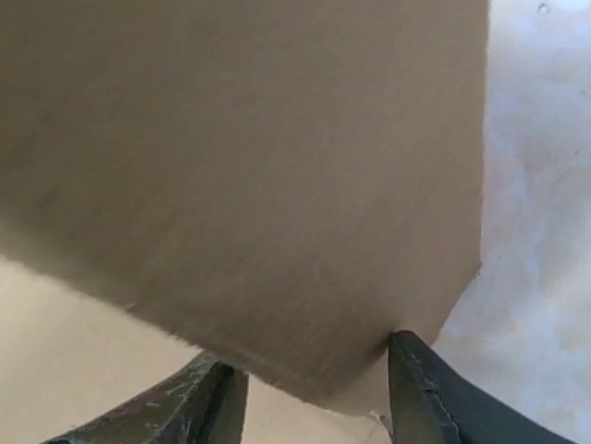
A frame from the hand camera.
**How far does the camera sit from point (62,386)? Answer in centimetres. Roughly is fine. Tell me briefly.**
Point (62,386) sits 24 centimetres from the camera.

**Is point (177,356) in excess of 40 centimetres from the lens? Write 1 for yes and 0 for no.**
0

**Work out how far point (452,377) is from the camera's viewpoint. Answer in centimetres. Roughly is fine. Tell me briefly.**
The range from the camera to point (452,377) is 11 centimetres.

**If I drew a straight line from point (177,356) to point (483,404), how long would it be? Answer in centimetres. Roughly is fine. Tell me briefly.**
Straight-line distance, point (177,356) to point (483,404): 15 centimetres.

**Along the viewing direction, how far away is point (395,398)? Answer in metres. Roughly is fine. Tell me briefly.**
Point (395,398) appears at a camera distance of 0.13 metres.

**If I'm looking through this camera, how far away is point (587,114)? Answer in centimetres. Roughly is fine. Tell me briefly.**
Seen from the camera, point (587,114) lies at a depth of 18 centimetres.

